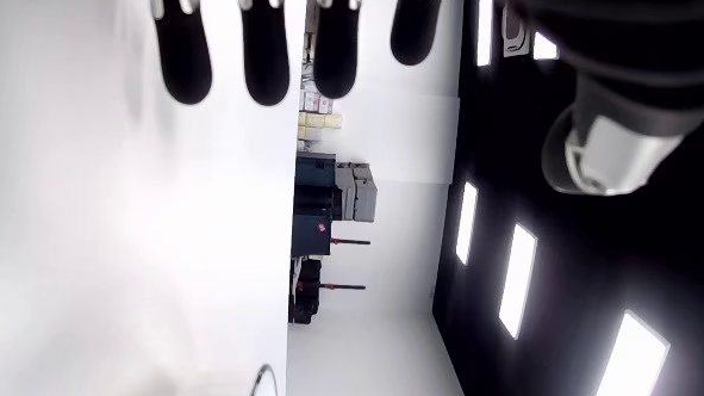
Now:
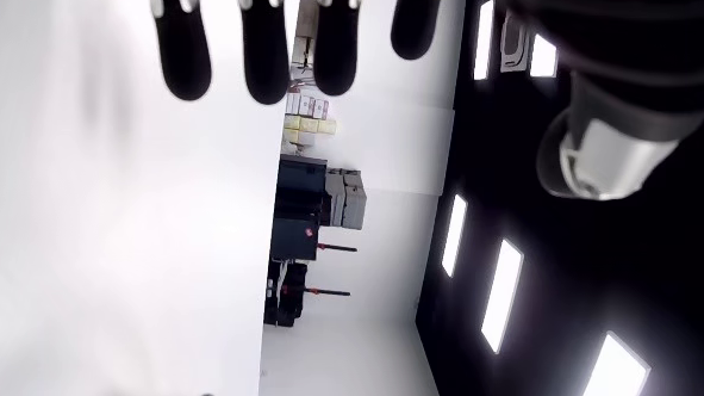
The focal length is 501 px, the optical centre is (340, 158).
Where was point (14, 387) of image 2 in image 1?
[52, 361]
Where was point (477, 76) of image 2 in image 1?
[480, 63]
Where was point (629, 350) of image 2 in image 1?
[648, 327]
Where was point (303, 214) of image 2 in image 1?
[315, 209]
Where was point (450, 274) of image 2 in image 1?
[465, 262]
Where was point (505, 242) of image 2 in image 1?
[518, 227]
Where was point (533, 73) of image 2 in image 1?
[535, 56]
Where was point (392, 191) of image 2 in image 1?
[402, 182]
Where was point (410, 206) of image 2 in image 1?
[421, 196]
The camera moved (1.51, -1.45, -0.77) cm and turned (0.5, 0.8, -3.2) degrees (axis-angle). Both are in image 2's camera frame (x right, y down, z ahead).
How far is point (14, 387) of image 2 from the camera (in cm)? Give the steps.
Match in image 1: (52, 361)
Lens distortion: too large to triangulate
Depth ≈ 7.4 cm
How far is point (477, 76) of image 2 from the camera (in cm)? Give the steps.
Match in image 1: (480, 63)
Lens distortion: small
Corrected for the turn = (480, 63) rotated by (-0.5, -0.8, 3.2) degrees = (477, 76)
Parallax in x = 477 − 477 = 0 px, too small to triangulate
Depth ≈ 437.4 cm
